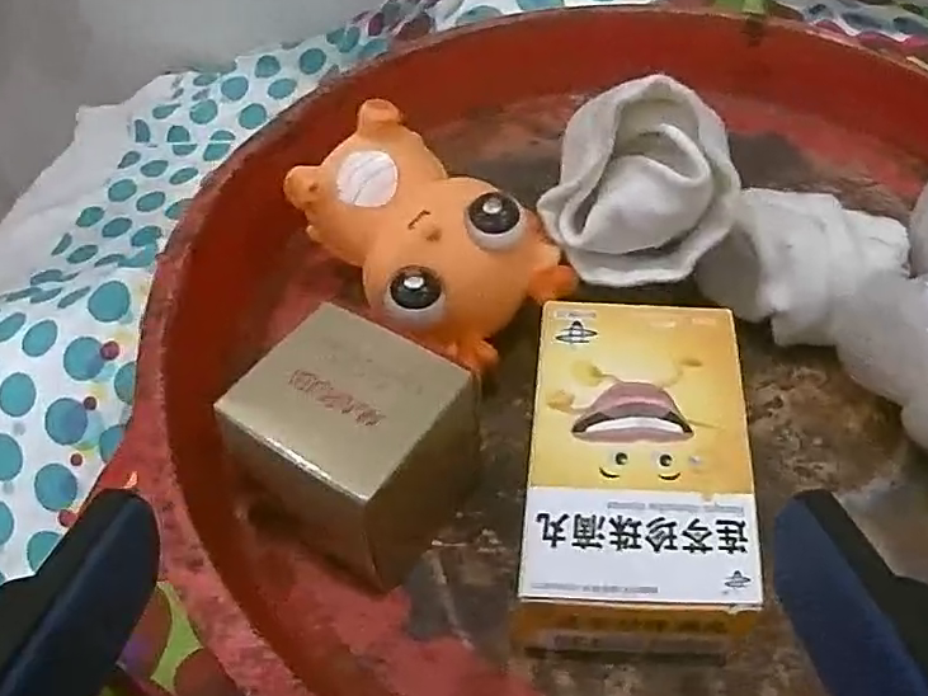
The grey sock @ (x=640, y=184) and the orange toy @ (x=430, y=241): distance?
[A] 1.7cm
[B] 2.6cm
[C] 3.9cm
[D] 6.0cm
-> [D]
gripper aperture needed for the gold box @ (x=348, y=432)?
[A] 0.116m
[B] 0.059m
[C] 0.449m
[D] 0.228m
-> [B]
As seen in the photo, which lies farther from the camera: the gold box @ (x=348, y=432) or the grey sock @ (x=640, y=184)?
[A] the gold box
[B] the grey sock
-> [B]
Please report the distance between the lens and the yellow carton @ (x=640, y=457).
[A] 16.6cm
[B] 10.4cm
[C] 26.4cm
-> [A]
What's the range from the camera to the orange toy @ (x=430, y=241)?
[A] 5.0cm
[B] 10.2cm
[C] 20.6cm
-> [C]
